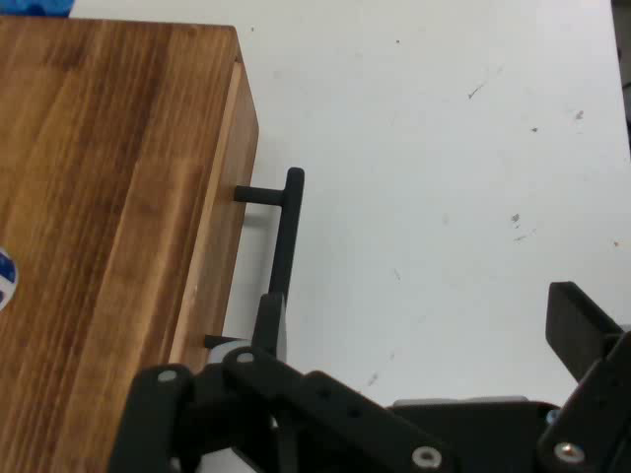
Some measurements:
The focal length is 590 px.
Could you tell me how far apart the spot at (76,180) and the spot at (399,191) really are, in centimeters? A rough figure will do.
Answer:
The distance is about 28 cm.
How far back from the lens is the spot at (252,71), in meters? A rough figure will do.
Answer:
Approximately 0.61 m.
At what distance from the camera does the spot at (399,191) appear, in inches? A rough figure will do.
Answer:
Estimated at 22 in.
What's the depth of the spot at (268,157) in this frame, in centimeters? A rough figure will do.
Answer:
57 cm.
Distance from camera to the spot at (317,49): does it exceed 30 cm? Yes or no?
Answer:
Yes.
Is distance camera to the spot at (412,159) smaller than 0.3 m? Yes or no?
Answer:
No.
